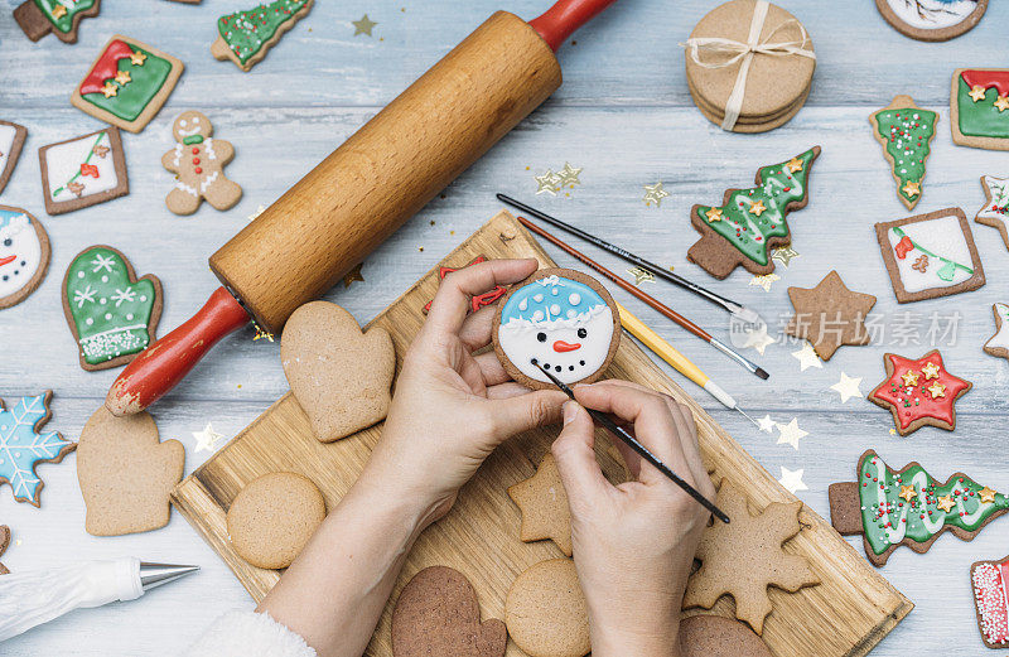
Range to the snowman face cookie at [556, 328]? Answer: 69.3 cm
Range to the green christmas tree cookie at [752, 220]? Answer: 78.5 cm
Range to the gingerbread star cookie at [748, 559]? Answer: 70.3 cm
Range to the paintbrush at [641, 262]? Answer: 78.3 cm
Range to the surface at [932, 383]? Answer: 76.1 cm
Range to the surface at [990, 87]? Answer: 79.9 cm
